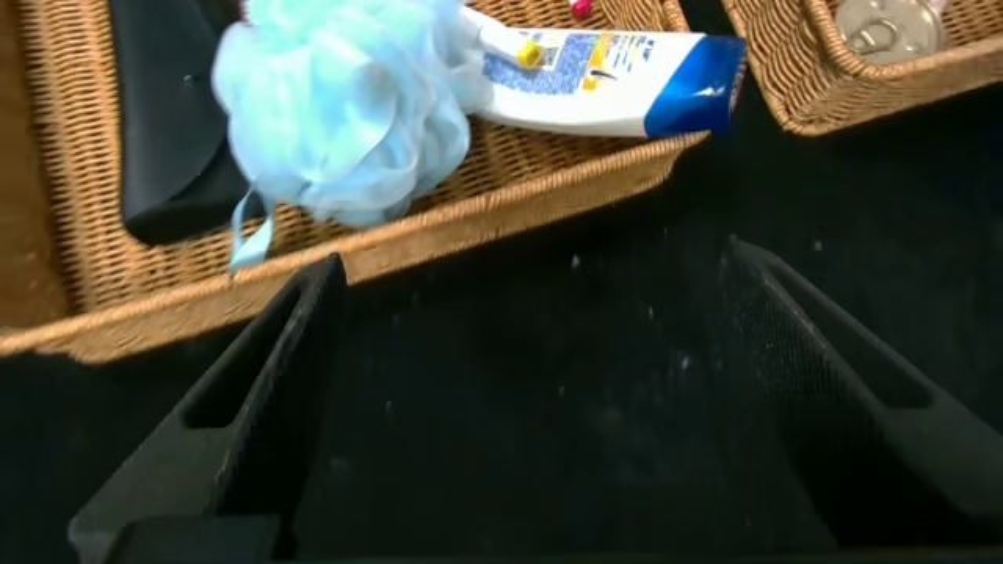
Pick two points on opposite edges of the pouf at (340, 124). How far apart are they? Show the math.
Actual span ≈ 12.8 cm
Endpoints: (227, 136), (473, 111)
Span in the image = √((473 − 227)² + (136 − 111)²) = 247 px
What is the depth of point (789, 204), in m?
0.335
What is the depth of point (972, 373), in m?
0.310
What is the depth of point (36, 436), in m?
0.291
